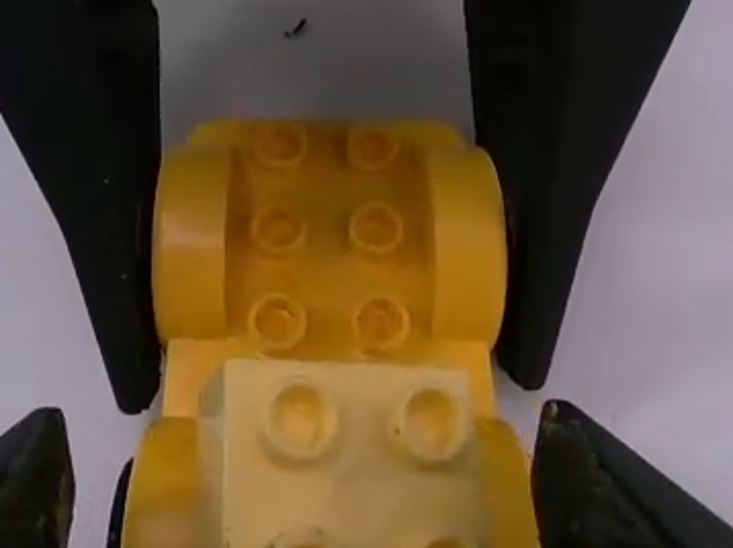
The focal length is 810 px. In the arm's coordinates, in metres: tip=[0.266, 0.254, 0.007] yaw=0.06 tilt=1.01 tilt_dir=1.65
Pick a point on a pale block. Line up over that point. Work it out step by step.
Pale block: pixel (351, 493)
Spot straight below the gripper: (305, 450)
Offset right in the image ≈ 0.005 m
Offset up in the image ≈ -0.005 m
Image right, in the arm's axes = (cos(yaw), sin(yaw)) = (cos(0.06), sin(0.06)) = (0.998, 0.060)
Image up, in the arm's axes = (-sin(yaw), cos(yaw)) = (-0.060, 0.998)
Move = offset right × image right + offset up × image up = 0.005 × (0.998, 0.060) + (-0.005) × (-0.060, 0.998) = (0.005, -0.005) m
Target = tip + move = (0.266, 0.254) + (0.005, -0.005) = (0.271, 0.249) m
Distance to move = √(0.005² + (-0.005)²) = 0.007 m
Lined up before moving (within 0.02 m)? 0.007 < 0.02, so yes
